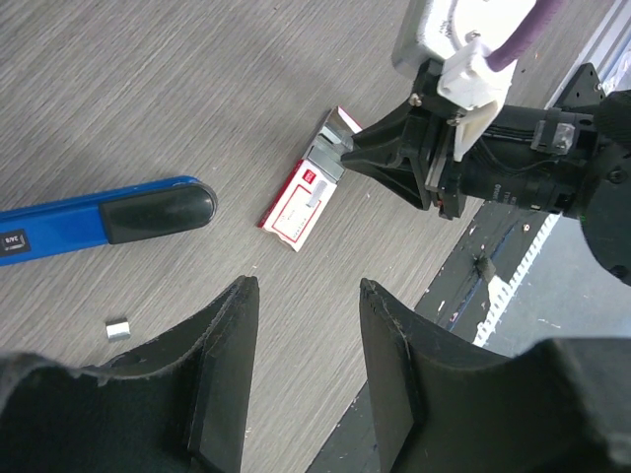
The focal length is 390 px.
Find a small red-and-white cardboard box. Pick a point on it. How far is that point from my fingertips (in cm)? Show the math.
Where the fingertips would meet: pixel (307, 286), depth ~ 14.9 cm
Small red-and-white cardboard box: pixel (294, 212), depth ~ 31.9 cm
Forward = object depth - fingertip depth = 31.9 - 14.9 = 17.0 cm
Right of the fingertips ~ -1.5 cm
Down from the fingertips ~ -4.0 cm
Total distance = sqrt(forward**2 + right**2 + down**2) = sqrt(17.0**2 + (-1.5)**2 + (-4.0)**2) = 17.5 cm
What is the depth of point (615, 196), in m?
0.142
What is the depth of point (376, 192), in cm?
37.1
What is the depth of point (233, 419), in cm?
10.0
